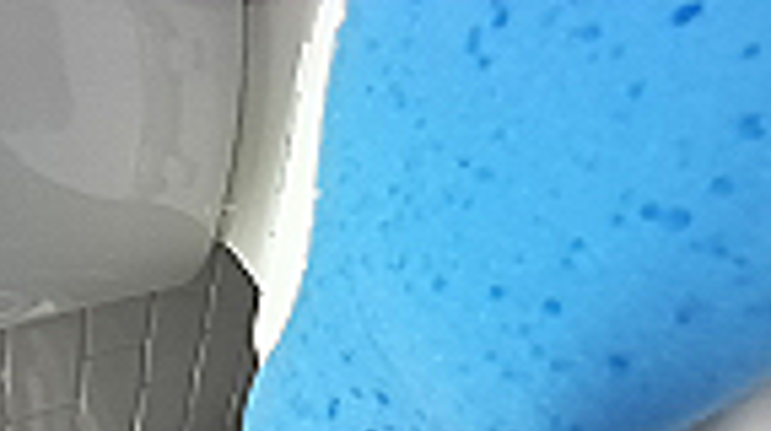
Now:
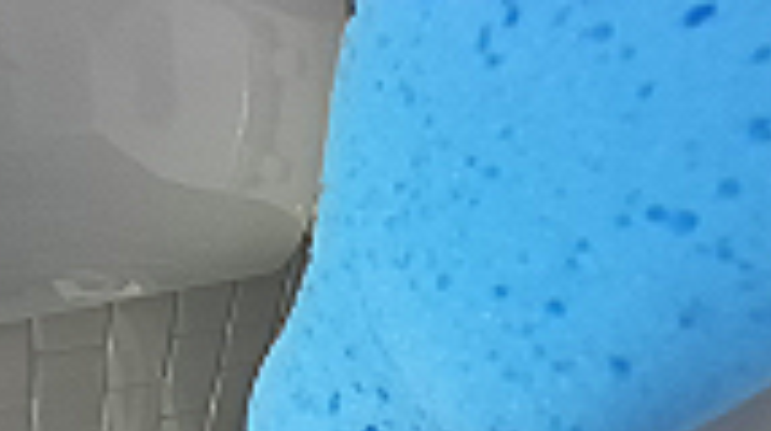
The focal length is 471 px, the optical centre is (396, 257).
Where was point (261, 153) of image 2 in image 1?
[160, 154]
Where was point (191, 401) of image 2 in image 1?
[117, 422]
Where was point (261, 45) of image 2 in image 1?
[151, 34]
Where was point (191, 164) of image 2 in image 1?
[75, 168]
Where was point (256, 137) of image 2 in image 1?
[152, 136]
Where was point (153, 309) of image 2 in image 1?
[60, 328]
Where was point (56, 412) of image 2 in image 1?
out of view
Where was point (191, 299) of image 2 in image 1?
[105, 314]
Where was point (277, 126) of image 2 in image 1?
[177, 124]
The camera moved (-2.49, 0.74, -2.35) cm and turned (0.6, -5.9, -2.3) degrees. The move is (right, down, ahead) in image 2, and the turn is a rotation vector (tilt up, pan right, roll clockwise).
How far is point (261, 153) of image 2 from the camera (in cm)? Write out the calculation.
Same point in image 1: (160, 154)
Lens distortion: small
Without the rotation = (160, 154) rotated by (-0.6, 5.9, 2.3) degrees = (222, 156)
Parallax in x = 222 - 261 = -39 px
Pixels from centre = 222 - 396 = -174 px
Depth = (focal length × move right - pixels from centre × move ahead) / parallax = (471 × (-2.49) - (-174) × (-2.35)) / (-39) = (-1172.79 - 408.9) / (-39) = -1581.69 / (-39) = 40.6 cm
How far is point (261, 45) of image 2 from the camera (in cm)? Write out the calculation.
Same point in image 1: (151, 34)
Lens distortion: small
Without the rotation = (151, 34) rotated by (-0.6, 5.9, 2.3) degrees = (219, 42)
Parallax in x = 219 - 261 = -42 px
Pixels from centre = 219 - 396 = -177 px
Depth = (focal length × move right - pixels from centre × move ahead) / parallax = (471 × (-2.49) - (-177) × (-2.35)) / (-42) = (-1172.79 - 415.95) / (-42) = -1588.74 / (-42) = 37.8 cm
